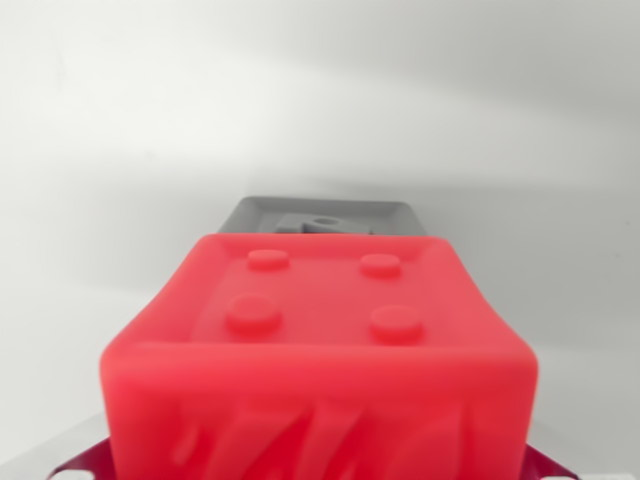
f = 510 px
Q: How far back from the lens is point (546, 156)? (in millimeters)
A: 158 millimeters
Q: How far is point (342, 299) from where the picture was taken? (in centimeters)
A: 8.1 centimeters
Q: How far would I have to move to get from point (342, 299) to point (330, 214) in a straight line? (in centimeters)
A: 7.8 centimeters
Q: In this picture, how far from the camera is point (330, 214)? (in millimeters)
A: 156 millimeters
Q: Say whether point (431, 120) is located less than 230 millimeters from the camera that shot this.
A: yes
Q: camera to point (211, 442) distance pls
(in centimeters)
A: 6.9 centimeters
